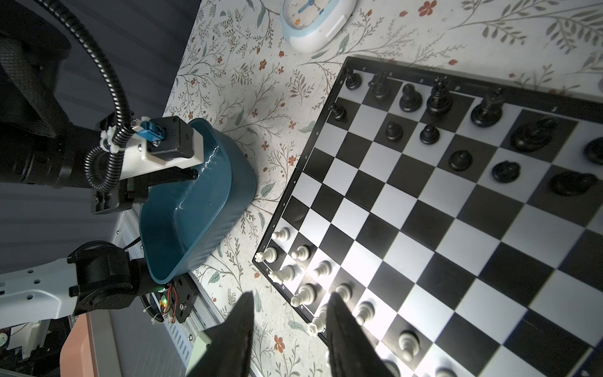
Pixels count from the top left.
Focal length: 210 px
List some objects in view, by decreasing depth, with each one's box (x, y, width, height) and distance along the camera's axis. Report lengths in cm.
- white chess piece: [255, 247, 23, 16]; 27.3 cm
- white chess piece: [271, 227, 19, 14]; 26.7 cm
- white chess piece: [269, 265, 26, 19]; 25.5 cm
- white chess piece: [290, 245, 20, 16]; 24.8 cm
- black chess piece: [329, 102, 17, 19]; 24.7 cm
- black chess piece: [344, 67, 18, 23]; 24.1 cm
- white chess piece: [291, 284, 25, 23]; 23.7 cm
- black chess piece: [368, 72, 23, 29]; 22.3 cm
- black chess piece: [385, 121, 18, 21]; 21.0 cm
- white chess piece: [356, 301, 19, 25]; 20.4 cm
- black chess piece: [399, 84, 23, 28]; 19.9 cm
- black chess piece: [419, 124, 21, 21]; 19.1 cm
- black chess piece: [426, 77, 27, 38]; 18.6 cm
- black chess piece: [449, 150, 24, 22]; 17.8 cm
- black white chessboard: [253, 58, 350, 319]; 17.3 cm
- black chess piece: [471, 87, 34, 40]; 16.4 cm
- black chess piece: [492, 161, 29, 22]; 16.1 cm
- black chess piece: [511, 118, 46, 34]; 15.4 cm

